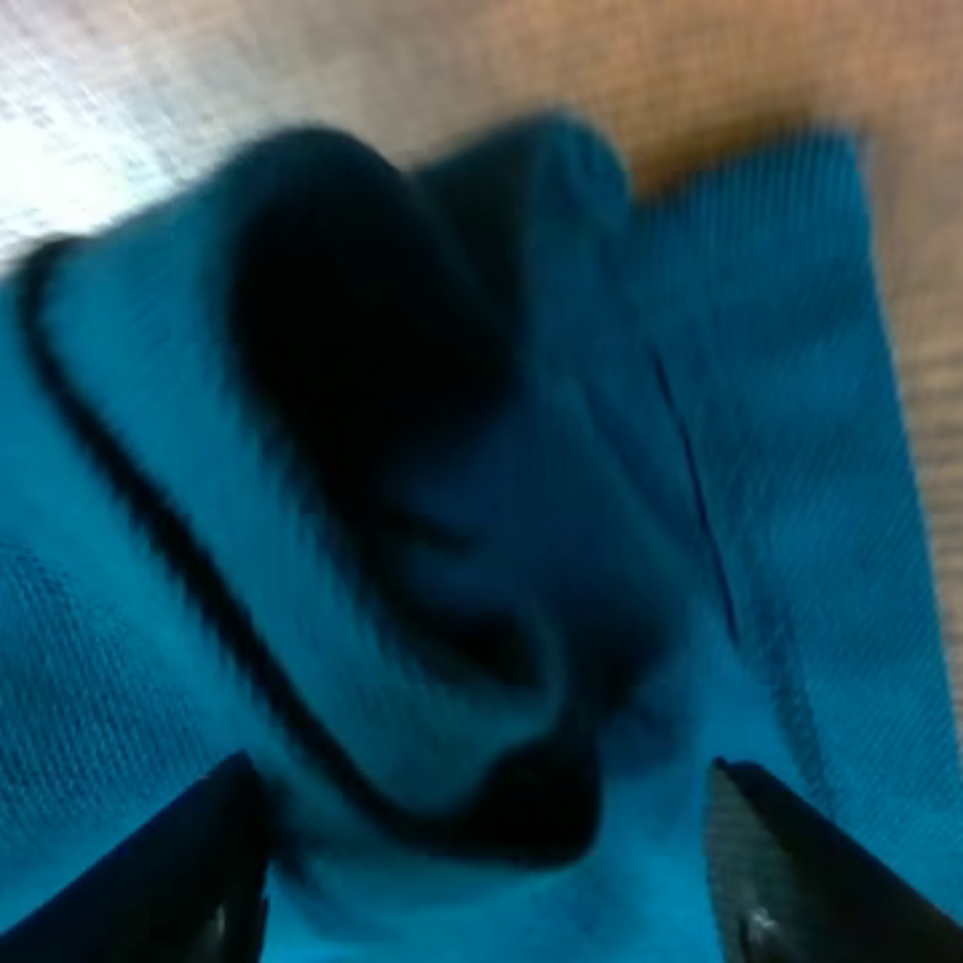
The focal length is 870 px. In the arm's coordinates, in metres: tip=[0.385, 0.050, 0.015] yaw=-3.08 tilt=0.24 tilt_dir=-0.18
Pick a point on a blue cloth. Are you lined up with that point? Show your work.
Blue cloth: pixel (381, 482)
Spot straight below the gripper: (549, 665)
Offset right in the image ≈ -0.017 m
Offset up in the image ≈ 0.031 m
Image right, in the arm's axes = (cos(yaw), sin(yaw)) = (cos(-3.08), sin(-3.08)) = (-0.998, -0.062)
Image up, in the arm's axes = (-sin(yaw), cos(yaw)) = (0.062, -0.998)
Move = offset right * image right + offset up * image up = -0.017 * (-0.998, -0.062) + 0.031 * (0.062, -0.998) = (0.019, -0.030) m
Goal = tip + move = (0.385, 0.050) + (0.019, -0.030) = (0.404, 0.020) m
Distance to move = sqrt(0.019^2 + (-0.030)^2) = 0.036 m
Lined up (within 0.02 m)? 0.036 >= 0.02, so no
